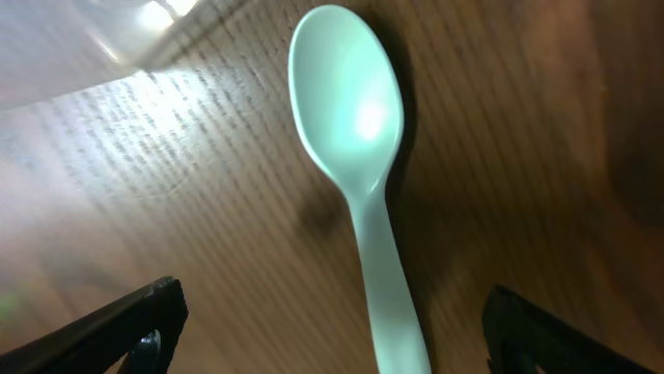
(1) Robot: what's my move to the pale green spoon at (357,135) in my own frame, on all axes?
Solution: right: 9 millimeters, then up: 42 millimeters, then forward: 30 millimeters
